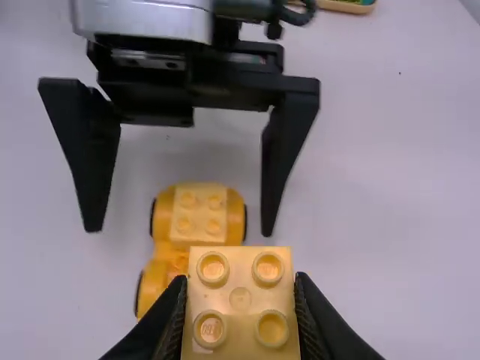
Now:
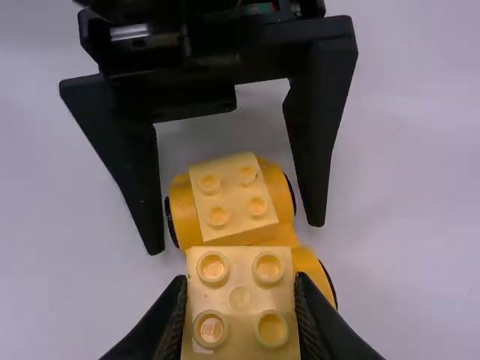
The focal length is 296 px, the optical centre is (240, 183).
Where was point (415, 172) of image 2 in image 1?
[340, 220]
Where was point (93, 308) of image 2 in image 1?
[66, 274]
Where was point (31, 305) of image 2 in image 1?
[18, 262]
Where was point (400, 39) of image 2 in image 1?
[365, 107]
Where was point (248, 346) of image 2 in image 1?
moved
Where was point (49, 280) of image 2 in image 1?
[35, 245]
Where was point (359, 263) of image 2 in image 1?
hidden
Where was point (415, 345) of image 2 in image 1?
hidden
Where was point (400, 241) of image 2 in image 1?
[311, 270]
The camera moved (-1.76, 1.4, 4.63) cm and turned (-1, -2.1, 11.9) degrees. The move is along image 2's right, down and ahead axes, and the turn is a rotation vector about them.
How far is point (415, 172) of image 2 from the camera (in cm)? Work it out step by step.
Match in image 1: (340, 220)
Lens distortion: small
With the camera's turn undone = (340, 220) rotated by (1, 2.1, -11.9) degrees = (357, 192)
Parallax in x = 357 - 415 = -58 px
Pixels from centre = 357 - 240 = 117 px
Depth = (focal length * move right - pixels from centre * move ahead) / parallax = (296 * (-1.76) - 117 * 4.63) / (-58) = (-520.96 - 541.71) / (-58) = -1062.67 / (-58) = 18.3 cm
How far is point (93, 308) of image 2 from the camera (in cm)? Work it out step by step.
Match in image 1: (66, 274)
Lens distortion: small
With the camera's turn undone = (66, 274) rotated by (1, 2.1, -11.9) degrees = (102, 299)
Parallax in x = 102 - 93 = 9 px, too small to triangulate
Depth by eye ~ 14.0 cm
